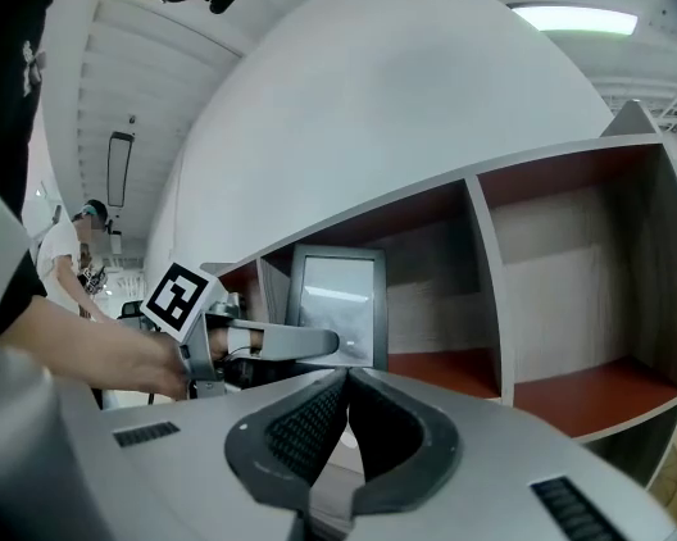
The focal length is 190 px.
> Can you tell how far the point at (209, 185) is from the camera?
Along the camera's viewing axis, the point at (209, 185) is 79.2 cm out.
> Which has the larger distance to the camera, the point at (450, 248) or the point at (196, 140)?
Depth comparison of the point at (450, 248) and the point at (196, 140): the farther is the point at (196, 140).
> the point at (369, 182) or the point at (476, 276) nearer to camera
From the camera's viewpoint, the closer of the point at (369, 182) and the point at (476, 276) is the point at (476, 276).
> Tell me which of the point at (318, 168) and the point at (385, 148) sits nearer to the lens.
Measured from the camera, the closer of the point at (318, 168) and the point at (385, 148) is the point at (385, 148).
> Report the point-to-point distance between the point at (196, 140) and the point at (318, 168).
In the real scene, the point at (196, 140) and the point at (318, 168) are separated by 138.3 cm, point to point.
